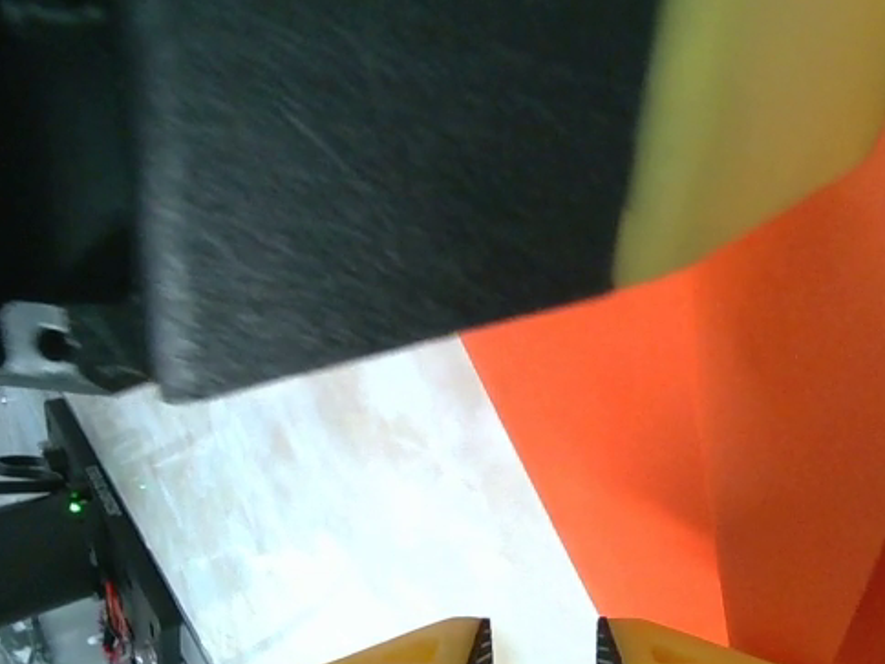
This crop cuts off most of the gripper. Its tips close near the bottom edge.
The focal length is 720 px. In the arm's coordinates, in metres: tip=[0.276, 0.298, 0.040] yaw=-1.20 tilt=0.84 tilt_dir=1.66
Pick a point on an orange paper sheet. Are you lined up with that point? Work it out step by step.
Orange paper sheet: at (734, 427)
Where the gripper would land if lowered straight down: (684, 573)
Gap right in the picture: about 0.008 m
Gap up in the picture: about 0.026 m
Picture right, in the arm's axes = (cos(yaw), sin(yaw)) = (cos(-1.20), sin(-1.20)) = (0.362, -0.932)
Picture up, in the arm's axes = (-sin(yaw), cos(yaw)) = (0.932, 0.362)
Move = gap right * picture right + gap up * picture up = 0.008 * (0.362, -0.932) + 0.026 * (0.932, 0.362) = (0.027, 0.002) m
Target = tip + move = (0.276, 0.298) + (0.027, 0.002) = (0.303, 0.300) m
Distance to move = sqrt(0.027^2 + 0.002^2) = 0.027 m
Lined up (within 0.02 m)? 0.027 >= 0.02, so no
